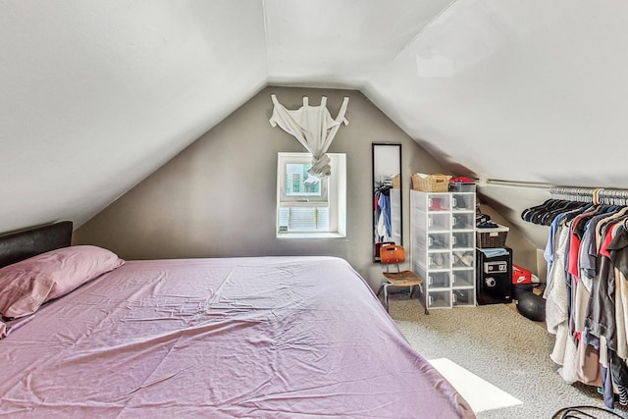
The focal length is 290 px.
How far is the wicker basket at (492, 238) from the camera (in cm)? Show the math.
Edge pixels: (475, 236), (507, 235)
Real size ≈ 35.6 cm
Size in pixels = sqrt((507 - 475)^2 + (236 - 235)^2) = 32 px
Depth = focal length * real size / size in pixels = 290 * 35.6 / 32 = 322.6 cm
